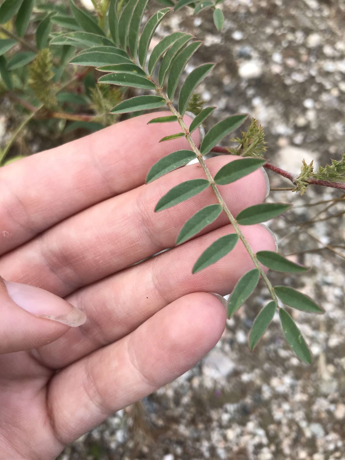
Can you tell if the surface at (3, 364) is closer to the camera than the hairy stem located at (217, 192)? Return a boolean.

false

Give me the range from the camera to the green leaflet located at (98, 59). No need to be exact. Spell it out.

twenty centimetres

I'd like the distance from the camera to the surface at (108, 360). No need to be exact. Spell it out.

twenty-four centimetres

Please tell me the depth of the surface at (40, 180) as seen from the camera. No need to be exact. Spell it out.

twenty-four centimetres

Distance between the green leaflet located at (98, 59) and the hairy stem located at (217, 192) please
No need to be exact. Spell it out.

six centimetres

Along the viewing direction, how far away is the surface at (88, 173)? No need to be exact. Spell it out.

twenty-four centimetres

